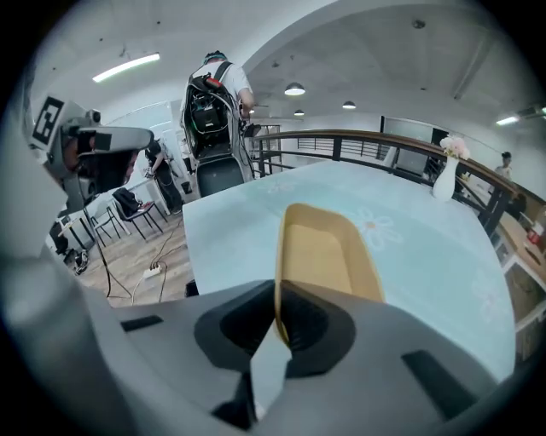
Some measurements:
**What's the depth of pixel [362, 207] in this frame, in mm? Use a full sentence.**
From the viewpoint of this photo, pixel [362, 207] is 335 mm away.

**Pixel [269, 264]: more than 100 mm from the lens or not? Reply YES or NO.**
YES

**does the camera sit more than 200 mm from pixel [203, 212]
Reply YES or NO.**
YES

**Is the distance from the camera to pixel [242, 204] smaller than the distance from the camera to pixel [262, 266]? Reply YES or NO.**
NO

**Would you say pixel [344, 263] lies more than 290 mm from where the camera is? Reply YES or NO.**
NO

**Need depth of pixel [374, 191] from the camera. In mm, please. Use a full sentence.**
From the lens, pixel [374, 191] is about 422 mm away.

